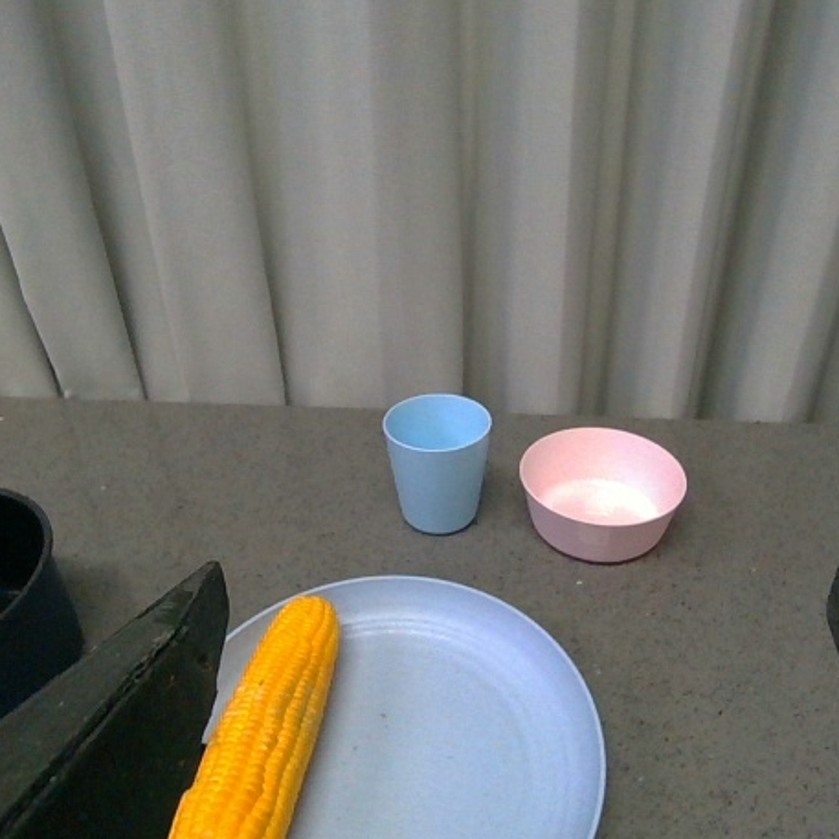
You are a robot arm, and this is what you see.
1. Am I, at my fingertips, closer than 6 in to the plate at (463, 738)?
No
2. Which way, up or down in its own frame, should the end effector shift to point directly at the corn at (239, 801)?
Down
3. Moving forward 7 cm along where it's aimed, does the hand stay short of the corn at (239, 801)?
Yes
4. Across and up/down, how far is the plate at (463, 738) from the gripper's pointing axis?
4 mm left, 272 mm down
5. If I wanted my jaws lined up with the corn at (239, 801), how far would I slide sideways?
99 mm left
